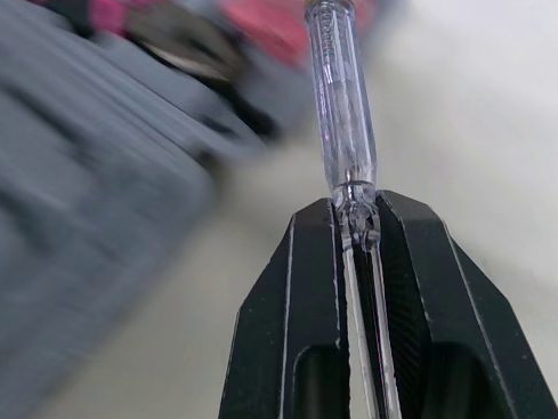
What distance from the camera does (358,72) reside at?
0.353 ft

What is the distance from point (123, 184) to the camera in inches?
6.56

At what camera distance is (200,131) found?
6.69 inches

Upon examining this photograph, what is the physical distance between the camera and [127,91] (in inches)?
6.95

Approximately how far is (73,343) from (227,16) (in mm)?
142

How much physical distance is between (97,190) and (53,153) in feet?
0.072

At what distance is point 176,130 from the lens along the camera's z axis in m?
0.170

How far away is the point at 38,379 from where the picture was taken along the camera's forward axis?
14.4cm

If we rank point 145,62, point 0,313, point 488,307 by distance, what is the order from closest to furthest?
point 488,307, point 0,313, point 145,62

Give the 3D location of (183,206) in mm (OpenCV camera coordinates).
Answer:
(-35, -2, 166)

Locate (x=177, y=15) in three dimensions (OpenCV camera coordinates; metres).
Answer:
(-0.045, -0.085, 0.194)

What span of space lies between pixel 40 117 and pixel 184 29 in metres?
0.067

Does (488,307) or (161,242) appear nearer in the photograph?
(488,307)

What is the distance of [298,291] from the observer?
0.214ft

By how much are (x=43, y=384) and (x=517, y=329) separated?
13.9cm

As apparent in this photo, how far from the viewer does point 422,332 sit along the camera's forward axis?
0.060 metres

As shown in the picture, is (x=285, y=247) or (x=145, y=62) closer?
(x=285, y=247)
